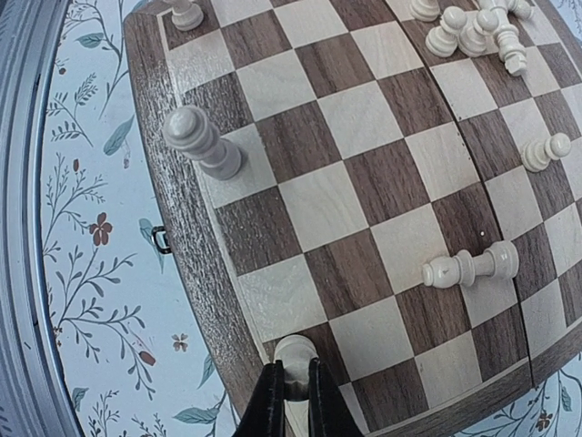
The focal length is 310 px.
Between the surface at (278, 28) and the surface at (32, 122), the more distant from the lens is the surface at (32, 122).
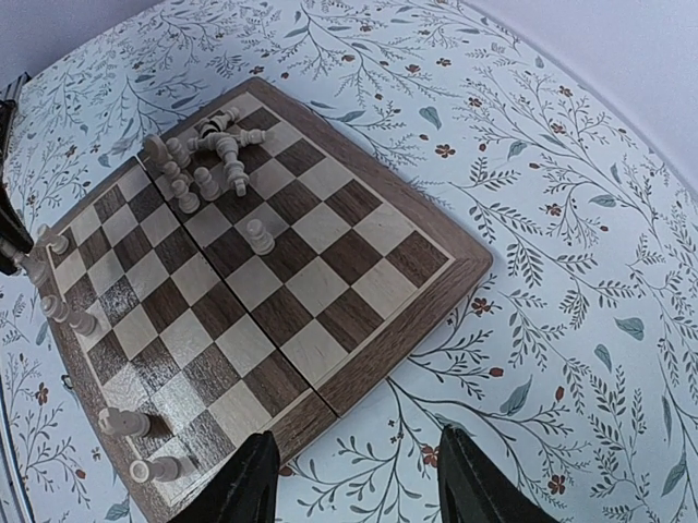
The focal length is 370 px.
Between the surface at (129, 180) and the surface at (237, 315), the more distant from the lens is the surface at (129, 180).
